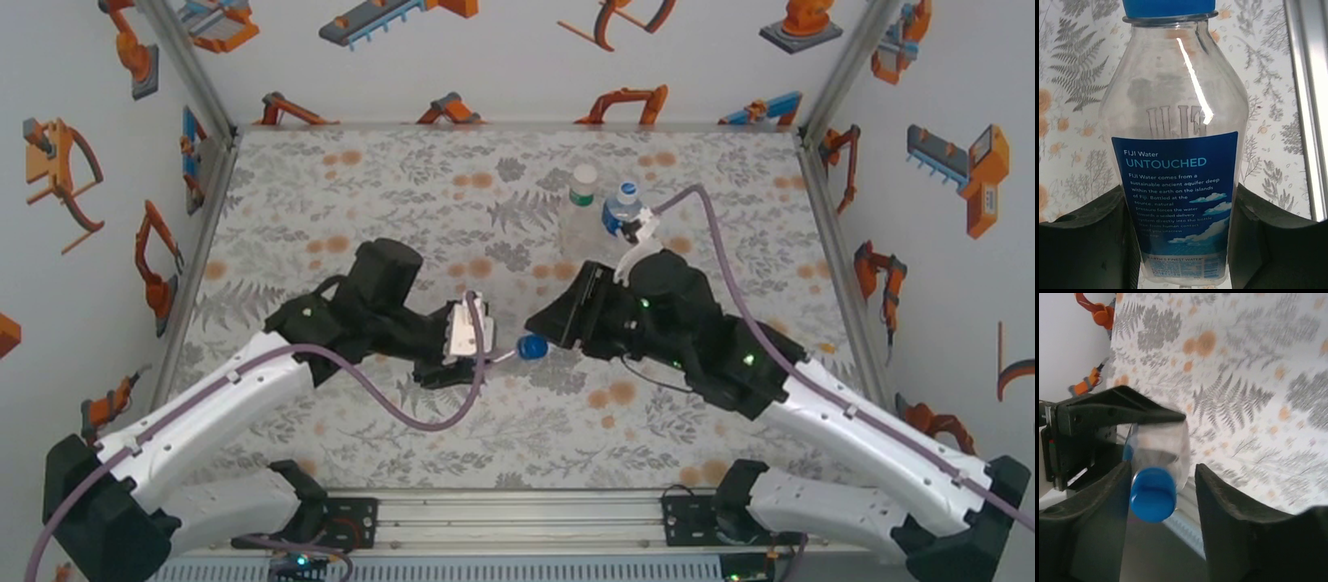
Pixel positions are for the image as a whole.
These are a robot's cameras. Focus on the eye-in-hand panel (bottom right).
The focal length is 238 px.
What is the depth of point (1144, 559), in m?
0.606
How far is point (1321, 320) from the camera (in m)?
0.295
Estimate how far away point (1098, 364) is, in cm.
76.0
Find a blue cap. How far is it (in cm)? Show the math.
Location: (1153, 493)
Opposite edges: (1153, 467), (1153, 522)
Apparent size = 522 - 467 = 55 px
Real size ~ 3.5 cm
Depth = focal length * real size / apparent size = 238 * 3.5 / 55 = 15.1 cm
